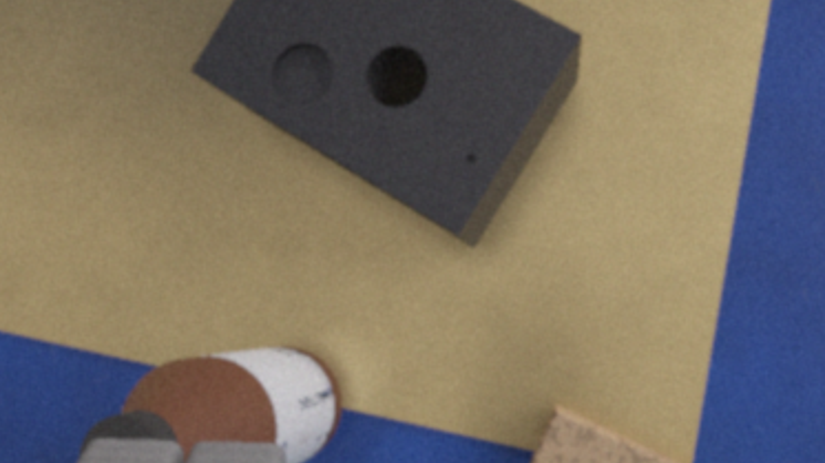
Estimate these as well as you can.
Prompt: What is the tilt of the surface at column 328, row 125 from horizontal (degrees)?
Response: 0°

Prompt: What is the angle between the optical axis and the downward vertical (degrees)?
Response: 12°

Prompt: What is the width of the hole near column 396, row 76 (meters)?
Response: 0.029 m

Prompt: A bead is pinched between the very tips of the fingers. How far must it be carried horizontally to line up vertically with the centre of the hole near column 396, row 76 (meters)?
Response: 0.132 m

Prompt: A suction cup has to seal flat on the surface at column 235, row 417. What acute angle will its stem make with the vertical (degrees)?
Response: 61°

